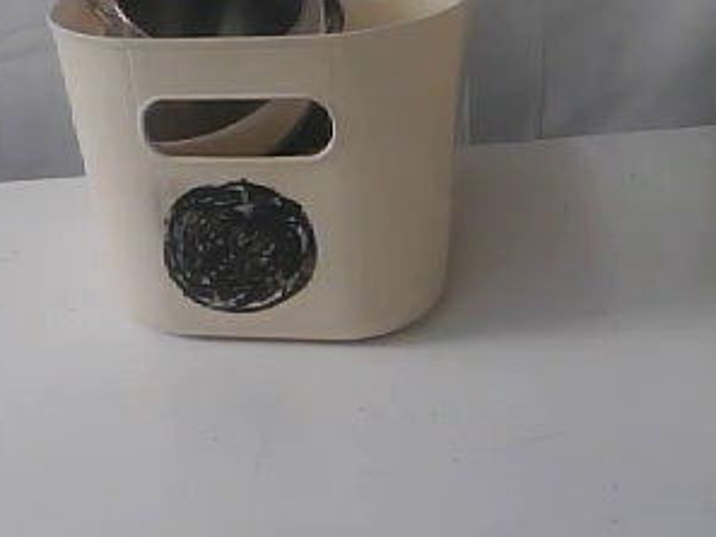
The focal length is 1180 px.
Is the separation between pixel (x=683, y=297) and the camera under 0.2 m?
nope

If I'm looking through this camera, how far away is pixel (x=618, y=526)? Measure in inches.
16.3 in

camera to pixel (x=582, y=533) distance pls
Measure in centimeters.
40.9 cm

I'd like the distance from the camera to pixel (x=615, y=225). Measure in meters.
0.624 m

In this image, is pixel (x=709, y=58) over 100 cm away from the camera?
nope

